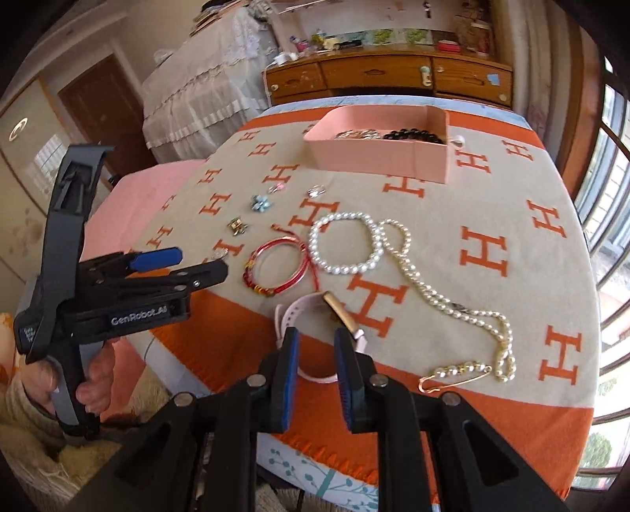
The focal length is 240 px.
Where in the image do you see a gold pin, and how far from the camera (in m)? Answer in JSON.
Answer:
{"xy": [457, 374], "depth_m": 0.130}

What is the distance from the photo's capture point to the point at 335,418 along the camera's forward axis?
13.9cm

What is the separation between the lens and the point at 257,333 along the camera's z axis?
19.1 cm

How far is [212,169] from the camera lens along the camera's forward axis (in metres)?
0.413

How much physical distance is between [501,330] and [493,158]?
0.792ft

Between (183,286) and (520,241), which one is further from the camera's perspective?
(520,241)

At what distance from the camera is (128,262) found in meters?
0.170

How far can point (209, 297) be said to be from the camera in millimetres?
229

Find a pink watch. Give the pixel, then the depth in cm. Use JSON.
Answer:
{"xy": [315, 315], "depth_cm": 18.7}

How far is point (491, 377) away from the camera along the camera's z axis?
0.395ft

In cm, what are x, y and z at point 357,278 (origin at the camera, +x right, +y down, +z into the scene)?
(3.4, 0.5, 19.5)

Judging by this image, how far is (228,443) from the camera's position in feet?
0.159

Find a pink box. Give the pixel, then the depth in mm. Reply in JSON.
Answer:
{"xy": [378, 158], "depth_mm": 243}

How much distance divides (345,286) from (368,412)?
5.12 inches

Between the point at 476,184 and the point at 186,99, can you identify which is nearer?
the point at 476,184

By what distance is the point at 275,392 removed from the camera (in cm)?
7.3

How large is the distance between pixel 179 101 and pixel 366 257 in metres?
1.853

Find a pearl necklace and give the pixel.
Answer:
(440,304)

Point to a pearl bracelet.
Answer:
(347, 246)

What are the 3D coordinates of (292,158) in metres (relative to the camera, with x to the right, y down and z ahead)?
(-0.035, -0.172, 0.337)

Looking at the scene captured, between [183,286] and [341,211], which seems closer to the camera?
[183,286]

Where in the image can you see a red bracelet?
[278,268]

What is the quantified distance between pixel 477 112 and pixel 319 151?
0.354 meters
